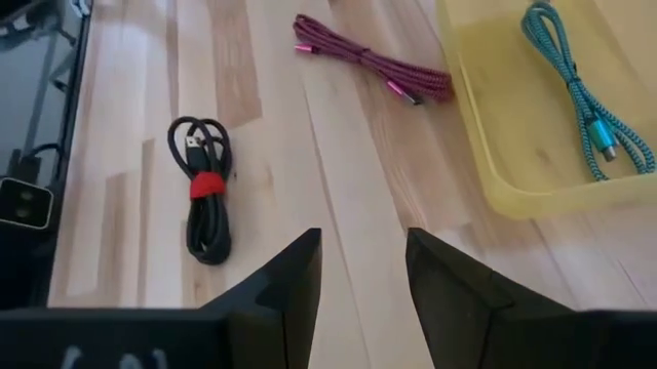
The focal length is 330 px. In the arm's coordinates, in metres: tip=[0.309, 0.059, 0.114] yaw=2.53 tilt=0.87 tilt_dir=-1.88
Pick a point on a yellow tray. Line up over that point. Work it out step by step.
Yellow tray: pixel (511, 92)
Going straight down, the gripper lands at: (410, 292)
Offset right in the picture ≈ 0.086 m
Offset up in the picture ≈ 0.135 m
Picture right, in the arm's axes = (cos(yaw), sin(yaw)) = (cos(2.53), sin(2.53)) = (-0.819, 0.574)
Picture up, in the arm's axes = (-sin(yaw), cos(yaw)) = (-0.574, -0.819)
Move = offset right * picture right + offset up * picture up = 0.086 * (-0.819, 0.574) + 0.135 * (-0.574, -0.819) = (-0.148, -0.061) m
Target = tip + move = (0.309, 0.059) + (-0.148, -0.061) = (0.161, -0.002) m
Length of the move = sqrt((-0.148)^2 + (-0.061)^2) = 0.160 m
Lined up before the move (within 0.02 m)? 0.160 >= 0.02, so no
